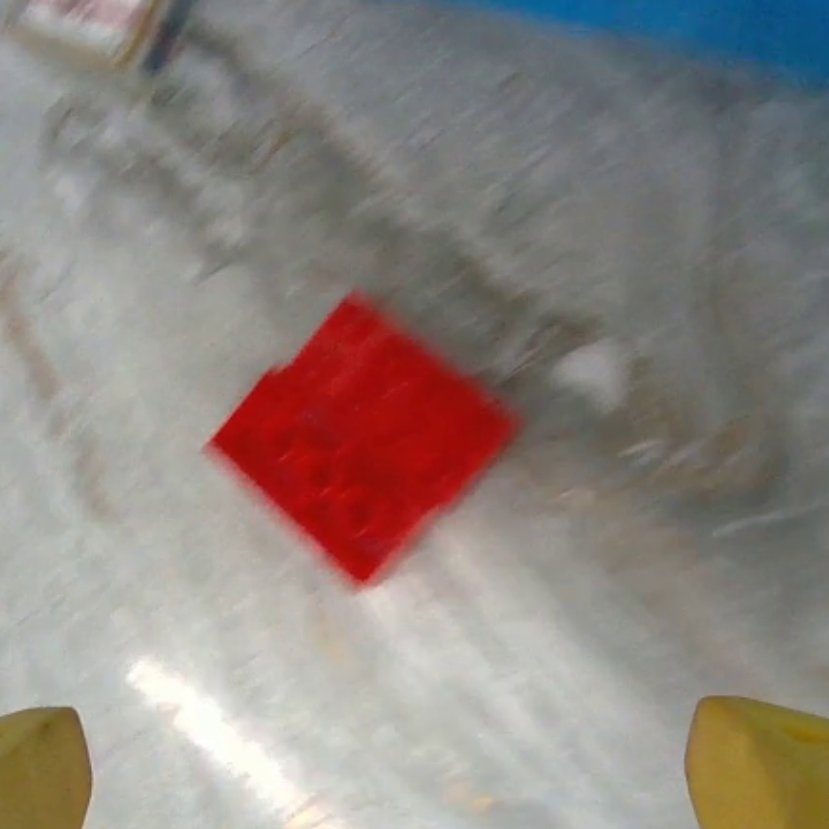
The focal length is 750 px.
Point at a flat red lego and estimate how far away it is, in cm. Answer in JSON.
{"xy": [363, 435], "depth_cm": 21.2}
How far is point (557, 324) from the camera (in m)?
0.222
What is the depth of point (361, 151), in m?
0.246
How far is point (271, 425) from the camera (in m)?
0.218
